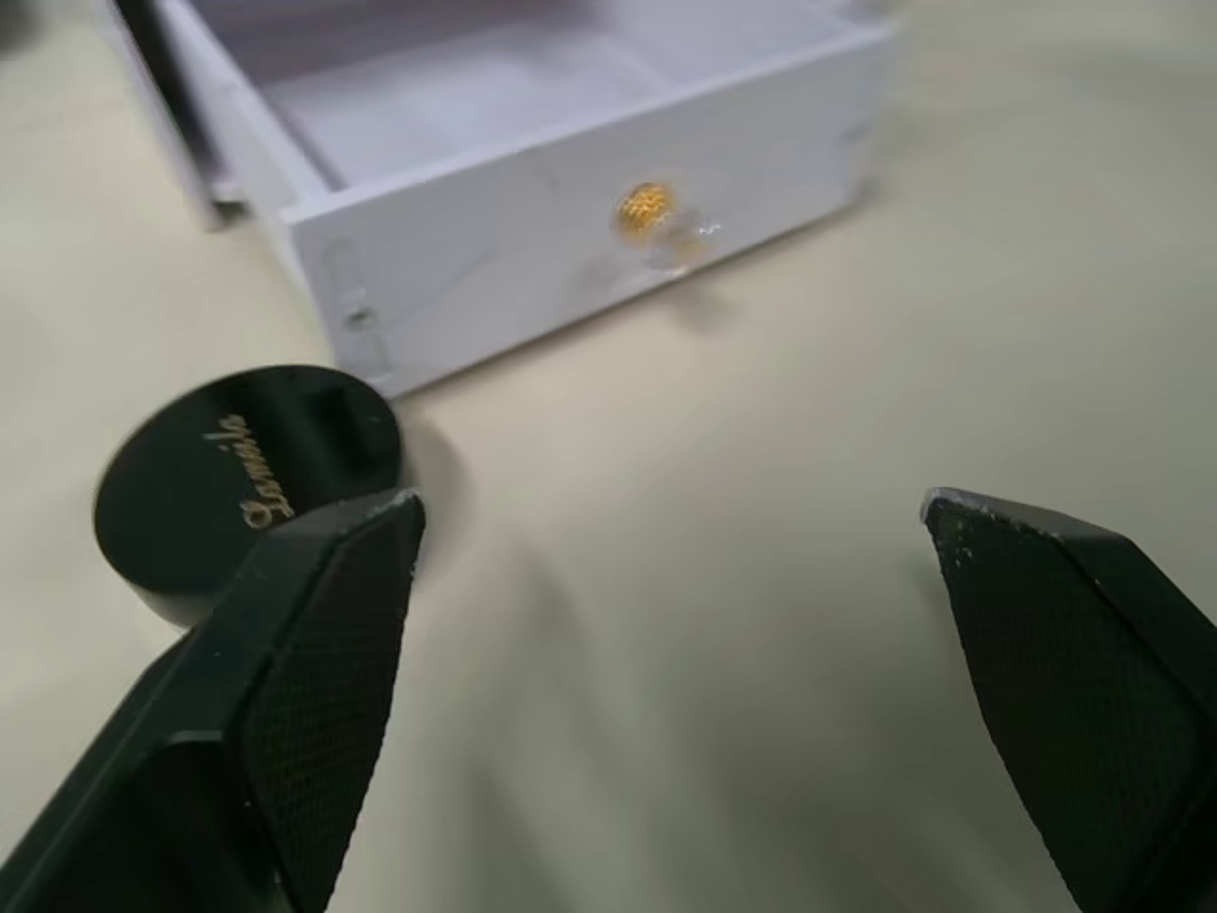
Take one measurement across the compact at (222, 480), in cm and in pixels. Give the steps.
Physical span ~ 5.5 cm
Opposite edges: (103, 551), (373, 392)
Apparent span = sqrt((373 - 103)**2 + (551 - 392)**2) = 313 px
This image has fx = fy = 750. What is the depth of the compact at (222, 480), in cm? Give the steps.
Depth = focal length * physical span / apparent span = 750 * 5.5 / 313 = 13.2 cm
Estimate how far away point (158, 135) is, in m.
0.207
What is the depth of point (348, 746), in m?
0.072
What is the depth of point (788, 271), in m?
0.207
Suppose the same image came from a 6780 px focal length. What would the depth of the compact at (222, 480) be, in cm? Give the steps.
Depth = focal length * physical span / apparent span = 6780 * 5.5 / 313 = 119.1 cm
